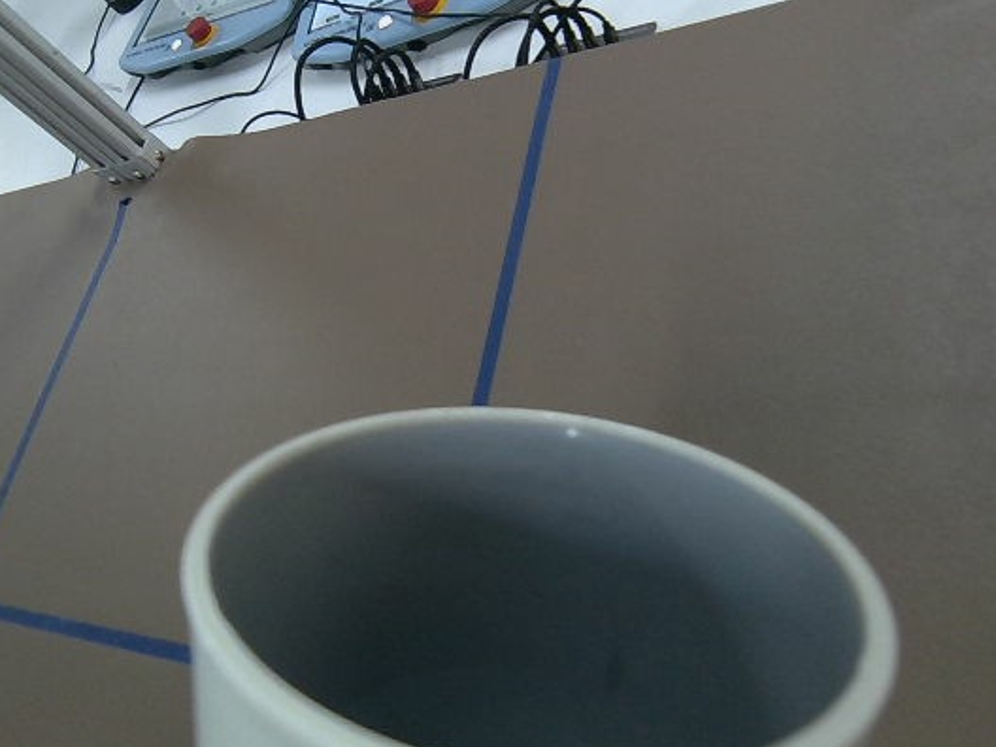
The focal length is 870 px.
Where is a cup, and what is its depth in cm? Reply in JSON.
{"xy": [448, 595], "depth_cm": 15.2}
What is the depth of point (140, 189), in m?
0.771
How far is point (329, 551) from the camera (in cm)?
14.0
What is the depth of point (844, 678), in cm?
10.1
